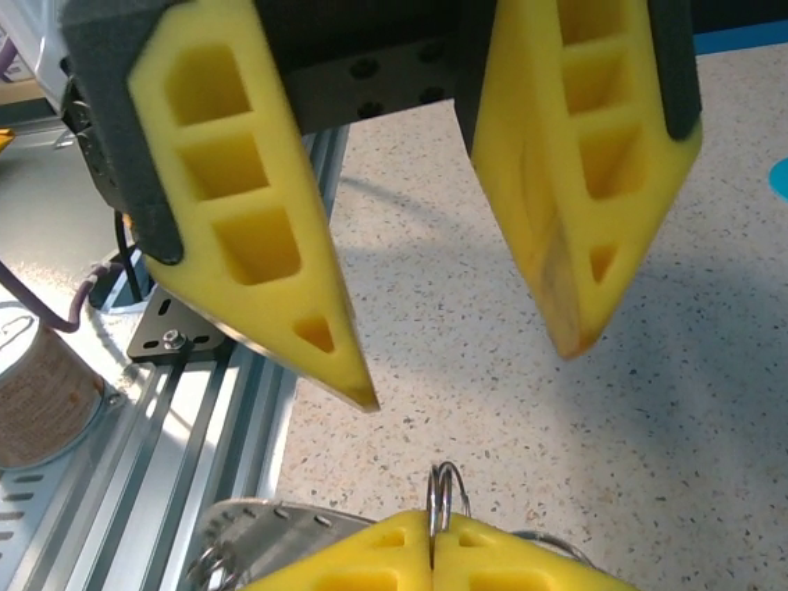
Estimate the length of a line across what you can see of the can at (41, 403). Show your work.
Real size ~ 8.0 cm
Endpoints: (41, 323), (41, 462)
Size in pixels = 462 - 323 = 139 px
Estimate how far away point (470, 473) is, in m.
0.268
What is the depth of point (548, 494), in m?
0.255
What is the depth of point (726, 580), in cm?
22.0
